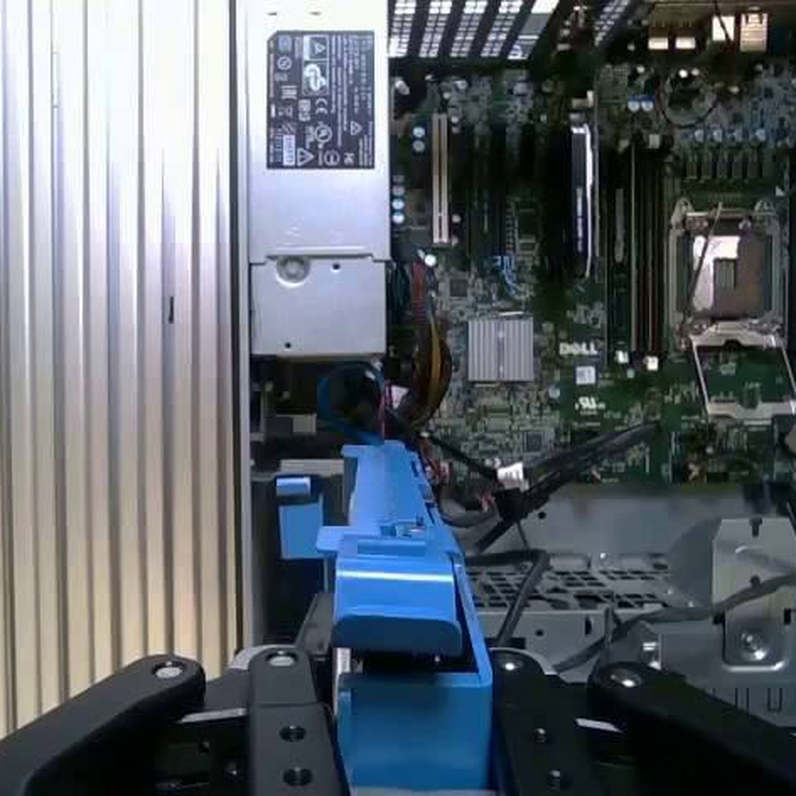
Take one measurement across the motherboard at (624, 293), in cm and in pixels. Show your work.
Real size ≈ 27.7 cm
Endpoints: (624, 63), (624, 481)
Apparent size = 481 − 63 = 418 px
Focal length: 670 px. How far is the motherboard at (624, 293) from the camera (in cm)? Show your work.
Distance from the camera = focal length × real size / apparent size = 670 × 27.7 / 418 = 44.4 cm
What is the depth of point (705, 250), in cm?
40.6
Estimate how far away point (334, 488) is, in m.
0.327
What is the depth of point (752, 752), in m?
0.090
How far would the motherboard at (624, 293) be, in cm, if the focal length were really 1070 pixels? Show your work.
Distance from the camera = focal length × real size / apparent size = 1070 × 27.7 / 418 = 70.9 cm
